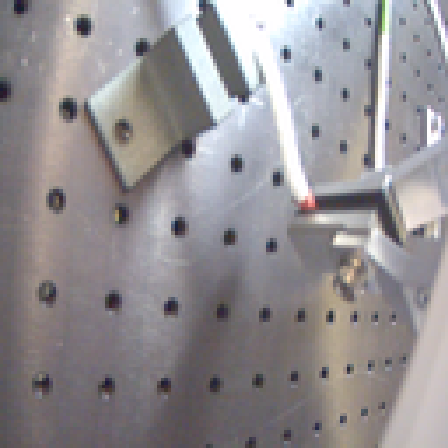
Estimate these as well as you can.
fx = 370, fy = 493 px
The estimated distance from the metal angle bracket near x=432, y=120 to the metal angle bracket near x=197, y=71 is 24.5 centimetres.
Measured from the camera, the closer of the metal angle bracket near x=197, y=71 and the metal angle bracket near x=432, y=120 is the metal angle bracket near x=197, y=71.
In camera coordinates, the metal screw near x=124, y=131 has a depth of 13.6 centimetres.
